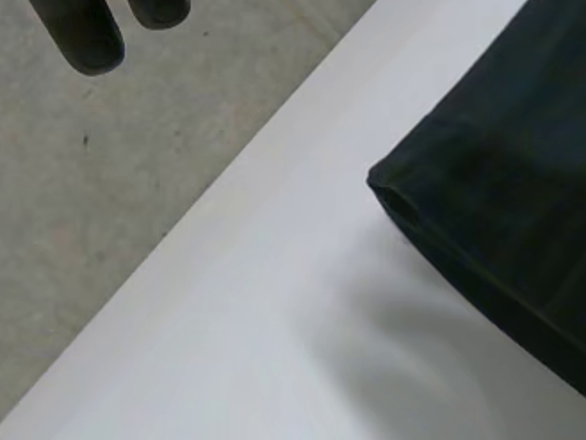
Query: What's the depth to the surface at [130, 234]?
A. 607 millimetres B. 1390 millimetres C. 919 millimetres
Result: A
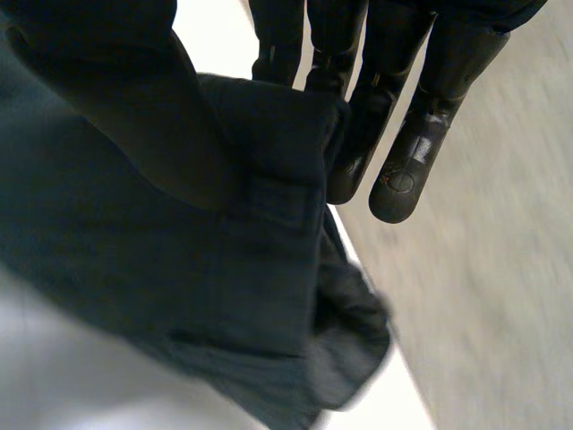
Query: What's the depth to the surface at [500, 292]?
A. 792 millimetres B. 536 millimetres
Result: B
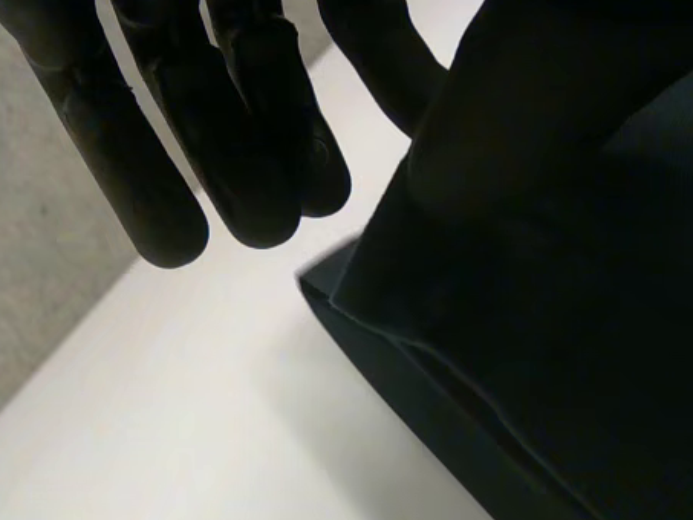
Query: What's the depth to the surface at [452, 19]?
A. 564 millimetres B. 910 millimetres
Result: A
